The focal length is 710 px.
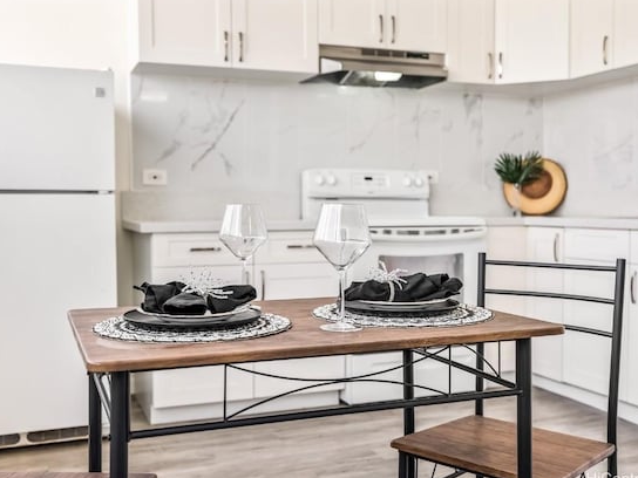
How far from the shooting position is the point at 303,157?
12.5 ft

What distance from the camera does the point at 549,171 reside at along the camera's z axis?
13.6 ft

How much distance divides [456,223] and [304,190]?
32.4 inches

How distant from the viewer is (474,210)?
419cm

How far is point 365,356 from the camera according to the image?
332cm

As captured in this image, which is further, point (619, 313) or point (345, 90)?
point (345, 90)

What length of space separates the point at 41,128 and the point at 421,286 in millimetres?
1922

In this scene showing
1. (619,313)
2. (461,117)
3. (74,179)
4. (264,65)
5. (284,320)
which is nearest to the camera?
(284,320)

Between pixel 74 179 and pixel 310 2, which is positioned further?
pixel 310 2

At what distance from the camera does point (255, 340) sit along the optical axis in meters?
1.22

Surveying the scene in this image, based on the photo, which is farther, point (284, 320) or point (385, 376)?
point (385, 376)

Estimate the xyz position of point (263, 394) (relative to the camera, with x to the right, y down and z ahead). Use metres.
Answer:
(-0.25, 0.70, 3.17)

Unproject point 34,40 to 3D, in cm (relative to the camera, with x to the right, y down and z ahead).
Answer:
(-137, -96, 337)

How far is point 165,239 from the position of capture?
303cm

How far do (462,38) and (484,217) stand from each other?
99 cm

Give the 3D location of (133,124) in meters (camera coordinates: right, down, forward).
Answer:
(-0.92, -0.56, 3.47)

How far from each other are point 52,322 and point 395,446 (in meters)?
1.70

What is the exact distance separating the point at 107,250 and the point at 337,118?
1.54 m

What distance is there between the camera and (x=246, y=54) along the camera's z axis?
10.9 feet

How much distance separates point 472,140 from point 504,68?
506 millimetres

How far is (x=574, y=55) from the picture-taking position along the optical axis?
361 cm

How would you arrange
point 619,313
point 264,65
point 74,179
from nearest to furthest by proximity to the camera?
point 619,313, point 74,179, point 264,65

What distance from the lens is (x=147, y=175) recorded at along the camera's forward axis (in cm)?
350
